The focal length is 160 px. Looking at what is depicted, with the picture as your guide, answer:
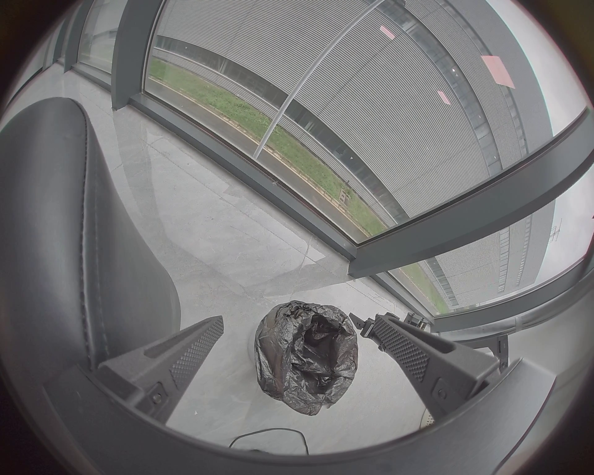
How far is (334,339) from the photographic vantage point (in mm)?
348

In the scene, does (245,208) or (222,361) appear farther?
(245,208)

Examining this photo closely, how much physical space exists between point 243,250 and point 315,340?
13.30 inches

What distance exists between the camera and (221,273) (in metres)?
0.44

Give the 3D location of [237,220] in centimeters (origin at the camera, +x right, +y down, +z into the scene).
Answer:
(-20.3, -6.2, 52.8)

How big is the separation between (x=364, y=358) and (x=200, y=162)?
1096 mm

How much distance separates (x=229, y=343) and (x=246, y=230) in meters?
0.36

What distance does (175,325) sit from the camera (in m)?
0.31

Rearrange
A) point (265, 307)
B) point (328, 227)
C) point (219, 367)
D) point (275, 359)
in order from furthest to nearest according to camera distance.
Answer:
point (328, 227), point (265, 307), point (219, 367), point (275, 359)

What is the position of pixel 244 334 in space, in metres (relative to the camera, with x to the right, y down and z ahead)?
(-0.151, 0.276, 0.404)

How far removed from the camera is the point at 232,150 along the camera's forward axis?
0.57 m

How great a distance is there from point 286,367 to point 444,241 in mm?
596

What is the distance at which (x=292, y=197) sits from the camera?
66.3 cm

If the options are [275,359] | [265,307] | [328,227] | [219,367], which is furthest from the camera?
[328,227]

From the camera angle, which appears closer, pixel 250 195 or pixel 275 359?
pixel 275 359

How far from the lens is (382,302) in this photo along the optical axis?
83.6 centimetres

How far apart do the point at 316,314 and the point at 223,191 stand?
50.0 centimetres

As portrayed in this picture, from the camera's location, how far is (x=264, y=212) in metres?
0.60

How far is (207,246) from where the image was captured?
0.44 m

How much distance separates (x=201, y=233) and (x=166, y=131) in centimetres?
49.8

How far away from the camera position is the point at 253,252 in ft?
1.70

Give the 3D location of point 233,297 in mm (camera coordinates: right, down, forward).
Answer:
(-183, 171, 430)

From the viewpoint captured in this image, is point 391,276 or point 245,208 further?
point 391,276
